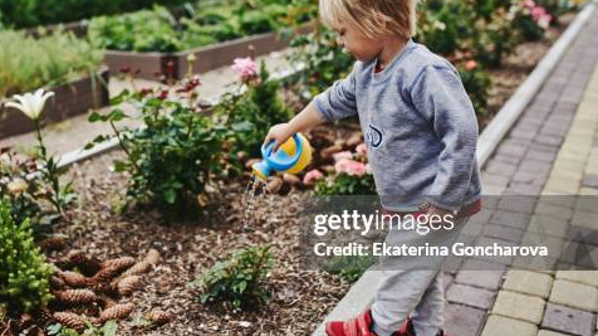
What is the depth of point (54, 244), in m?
3.504
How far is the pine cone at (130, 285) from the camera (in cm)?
316.0
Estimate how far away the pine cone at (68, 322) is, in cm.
283.8
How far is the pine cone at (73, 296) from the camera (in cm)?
303.3
